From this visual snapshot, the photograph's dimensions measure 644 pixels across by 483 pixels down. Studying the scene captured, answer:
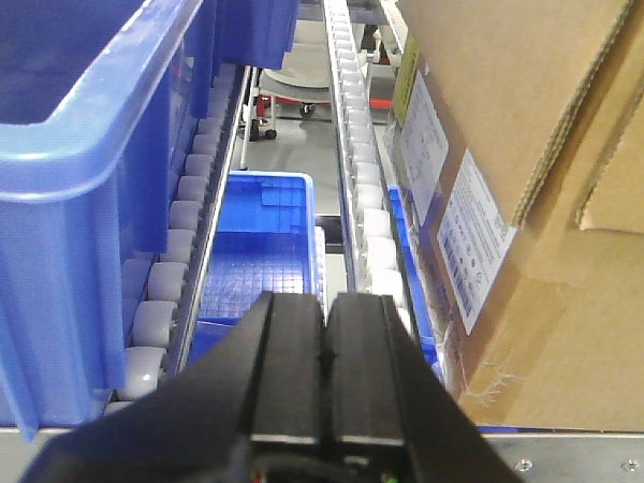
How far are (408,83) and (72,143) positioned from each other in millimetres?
388

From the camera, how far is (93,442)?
61mm

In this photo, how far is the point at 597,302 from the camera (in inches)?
8.67

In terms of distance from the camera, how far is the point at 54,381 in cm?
22.8

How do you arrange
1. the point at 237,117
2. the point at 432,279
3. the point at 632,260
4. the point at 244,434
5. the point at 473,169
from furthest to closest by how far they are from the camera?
the point at 237,117
the point at 432,279
the point at 473,169
the point at 632,260
the point at 244,434

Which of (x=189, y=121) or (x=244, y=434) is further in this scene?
(x=189, y=121)

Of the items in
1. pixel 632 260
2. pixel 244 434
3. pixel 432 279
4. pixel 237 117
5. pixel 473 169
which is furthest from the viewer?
pixel 237 117

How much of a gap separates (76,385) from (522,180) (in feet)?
0.667

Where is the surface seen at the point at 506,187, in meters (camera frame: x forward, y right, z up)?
(0.215, 0.075, 0.022)

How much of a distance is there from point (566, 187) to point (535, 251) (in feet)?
0.100

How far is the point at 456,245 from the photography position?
0.297 metres

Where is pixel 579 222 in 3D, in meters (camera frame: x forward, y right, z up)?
(0.188, 0.090, 0.007)

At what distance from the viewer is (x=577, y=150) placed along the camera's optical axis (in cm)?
17.6

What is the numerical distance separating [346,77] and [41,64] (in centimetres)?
32.3

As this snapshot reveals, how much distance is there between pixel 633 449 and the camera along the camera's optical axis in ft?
0.968

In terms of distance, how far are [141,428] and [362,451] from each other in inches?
1.14

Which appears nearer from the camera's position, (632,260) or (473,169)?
(632,260)

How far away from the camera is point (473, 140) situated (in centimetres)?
25.7

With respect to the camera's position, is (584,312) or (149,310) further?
(149,310)

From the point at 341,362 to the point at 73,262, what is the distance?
0.429 ft

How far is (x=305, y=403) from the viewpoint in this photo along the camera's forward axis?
8.2 centimetres

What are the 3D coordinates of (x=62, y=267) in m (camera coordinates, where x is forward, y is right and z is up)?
(0.178, -0.087, -0.009)

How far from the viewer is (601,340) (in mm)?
236
